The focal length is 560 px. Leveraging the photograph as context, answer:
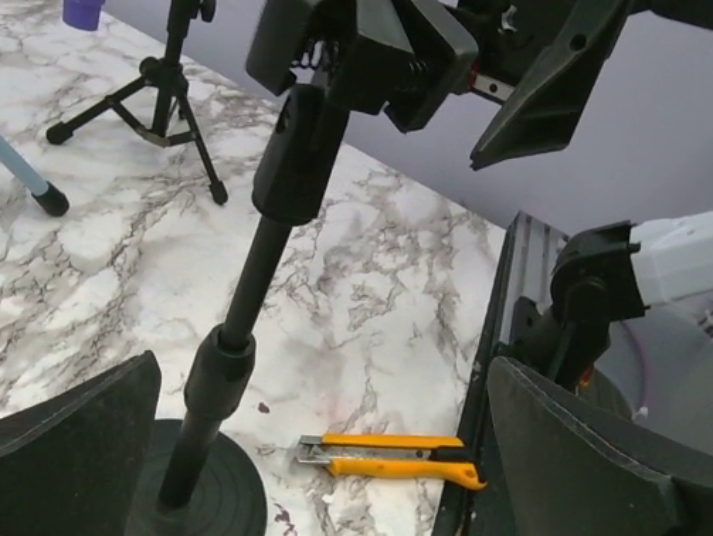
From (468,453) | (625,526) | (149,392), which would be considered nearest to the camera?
(625,526)

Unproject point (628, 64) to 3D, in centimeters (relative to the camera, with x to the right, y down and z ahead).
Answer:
(31.8, -23.7, 66.4)

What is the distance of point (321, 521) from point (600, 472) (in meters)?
0.288

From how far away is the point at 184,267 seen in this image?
0.461 meters

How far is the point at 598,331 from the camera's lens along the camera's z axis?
0.460m

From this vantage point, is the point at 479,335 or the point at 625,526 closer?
the point at 625,526

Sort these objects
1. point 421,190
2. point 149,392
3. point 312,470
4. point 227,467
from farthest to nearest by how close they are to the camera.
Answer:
point 421,190 → point 312,470 → point 227,467 → point 149,392

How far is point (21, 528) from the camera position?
8.4cm

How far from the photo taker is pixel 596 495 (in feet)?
0.278

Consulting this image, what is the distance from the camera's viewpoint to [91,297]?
0.400 m

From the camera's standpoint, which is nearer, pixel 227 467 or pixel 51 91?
pixel 227 467

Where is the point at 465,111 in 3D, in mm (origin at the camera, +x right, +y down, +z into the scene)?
(143, -204, 742)

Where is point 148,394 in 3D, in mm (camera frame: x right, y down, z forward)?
(-53, 32, 139)

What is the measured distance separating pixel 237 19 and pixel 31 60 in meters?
0.273

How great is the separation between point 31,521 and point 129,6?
875 millimetres

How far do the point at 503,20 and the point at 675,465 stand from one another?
328 mm

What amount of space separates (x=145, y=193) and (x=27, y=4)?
1.302 feet

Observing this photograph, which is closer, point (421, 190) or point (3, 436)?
point (3, 436)

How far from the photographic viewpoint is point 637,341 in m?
0.657

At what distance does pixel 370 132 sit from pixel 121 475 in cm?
70.8

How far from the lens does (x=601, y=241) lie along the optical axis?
0.461 m

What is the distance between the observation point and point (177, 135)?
21.32 inches

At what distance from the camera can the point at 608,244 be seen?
450mm
